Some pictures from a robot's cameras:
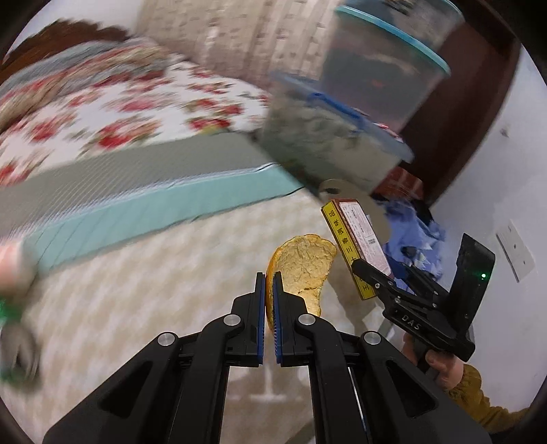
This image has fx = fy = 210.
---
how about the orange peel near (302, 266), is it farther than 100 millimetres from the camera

yes

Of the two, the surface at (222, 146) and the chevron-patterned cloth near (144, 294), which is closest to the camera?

the chevron-patterned cloth near (144, 294)

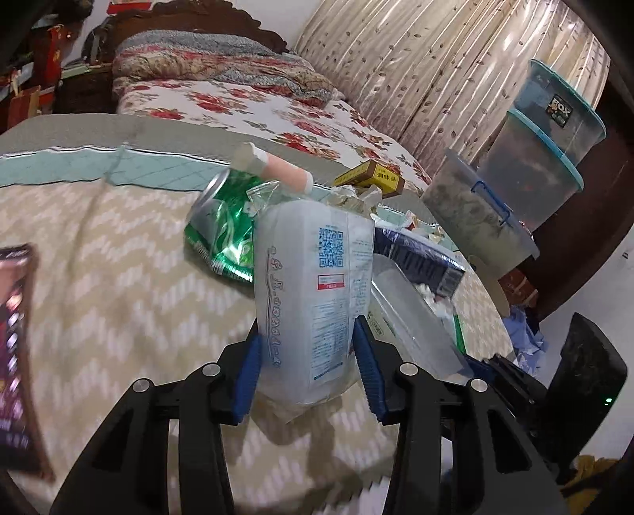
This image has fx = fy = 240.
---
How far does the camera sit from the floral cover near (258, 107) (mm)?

833 millimetres

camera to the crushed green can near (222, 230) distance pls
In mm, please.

157 millimetres

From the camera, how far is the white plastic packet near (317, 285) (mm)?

95 millimetres

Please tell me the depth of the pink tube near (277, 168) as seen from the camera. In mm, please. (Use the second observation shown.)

221 millimetres

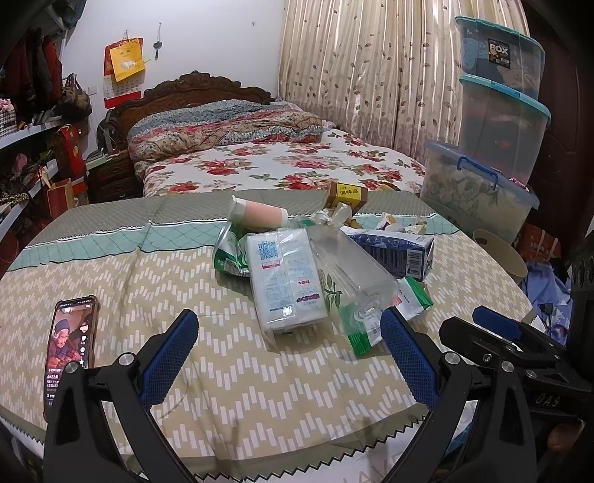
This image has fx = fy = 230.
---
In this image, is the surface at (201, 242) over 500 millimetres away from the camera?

no

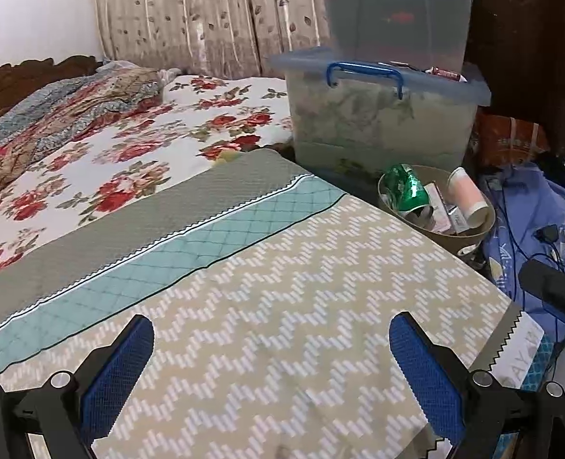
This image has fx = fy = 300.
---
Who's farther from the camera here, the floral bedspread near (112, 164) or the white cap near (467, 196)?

the floral bedspread

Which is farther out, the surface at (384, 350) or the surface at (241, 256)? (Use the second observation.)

the surface at (241, 256)

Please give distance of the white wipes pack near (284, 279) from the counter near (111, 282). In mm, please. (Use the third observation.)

235 millimetres

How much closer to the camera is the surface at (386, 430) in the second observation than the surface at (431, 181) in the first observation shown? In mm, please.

821 millimetres

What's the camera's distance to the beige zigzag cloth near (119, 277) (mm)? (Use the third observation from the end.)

132 millimetres

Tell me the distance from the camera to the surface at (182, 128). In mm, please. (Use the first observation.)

554 millimetres

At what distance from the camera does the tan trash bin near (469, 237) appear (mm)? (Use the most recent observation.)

374 millimetres

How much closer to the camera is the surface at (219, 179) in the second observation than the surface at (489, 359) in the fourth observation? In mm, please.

48 millimetres

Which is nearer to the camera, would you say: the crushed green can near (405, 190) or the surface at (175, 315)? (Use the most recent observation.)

the surface at (175, 315)

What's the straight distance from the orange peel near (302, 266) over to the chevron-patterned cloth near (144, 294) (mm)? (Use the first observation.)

158 millimetres

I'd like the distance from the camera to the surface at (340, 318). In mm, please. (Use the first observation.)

245 millimetres

